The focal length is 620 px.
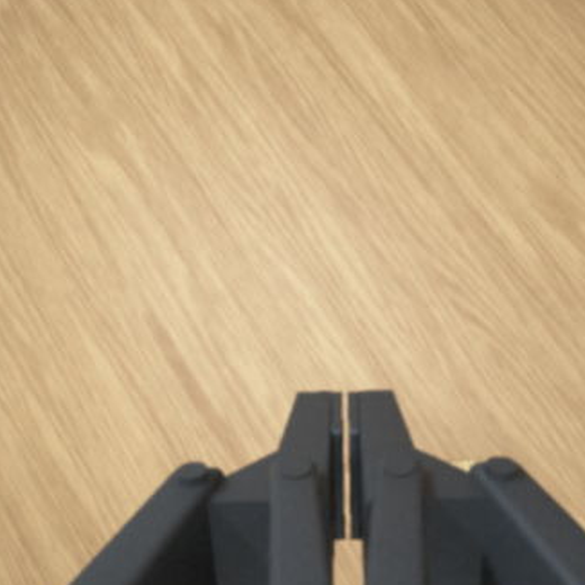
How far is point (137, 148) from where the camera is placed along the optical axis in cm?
42.6

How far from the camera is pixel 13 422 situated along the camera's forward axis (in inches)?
15.86

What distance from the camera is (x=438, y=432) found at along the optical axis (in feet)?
1.122

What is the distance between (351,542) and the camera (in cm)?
33.9

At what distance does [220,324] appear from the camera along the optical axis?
38.6 cm

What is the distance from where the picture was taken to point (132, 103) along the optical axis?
43.4cm

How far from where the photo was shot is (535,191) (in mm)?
360

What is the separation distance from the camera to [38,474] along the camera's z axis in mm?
391

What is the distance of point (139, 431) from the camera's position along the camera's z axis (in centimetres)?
38.2
